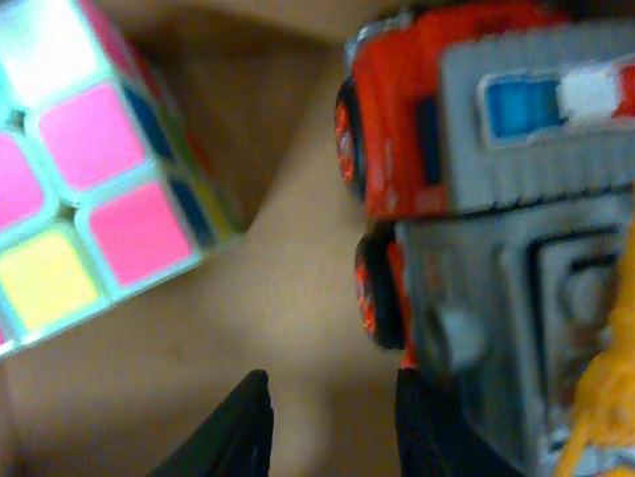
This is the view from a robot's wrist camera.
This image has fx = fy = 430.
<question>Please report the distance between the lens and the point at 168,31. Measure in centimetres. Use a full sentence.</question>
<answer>Relative to the camera, the point at 168,31 sits at a depth of 11.0 centimetres.</answer>
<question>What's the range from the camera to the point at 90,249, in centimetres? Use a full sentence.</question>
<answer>Measured from the camera, the point at 90,249 is 8.3 centimetres away.</answer>
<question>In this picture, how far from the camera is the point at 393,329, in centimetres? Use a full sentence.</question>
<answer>The point at 393,329 has a depth from the camera of 10.5 centimetres.</answer>
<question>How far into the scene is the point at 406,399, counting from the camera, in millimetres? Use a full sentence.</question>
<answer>The z-distance from the camera to the point at 406,399 is 81 millimetres.</answer>
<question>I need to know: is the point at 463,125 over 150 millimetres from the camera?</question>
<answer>No</answer>
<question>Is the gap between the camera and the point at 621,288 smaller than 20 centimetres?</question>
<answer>Yes</answer>
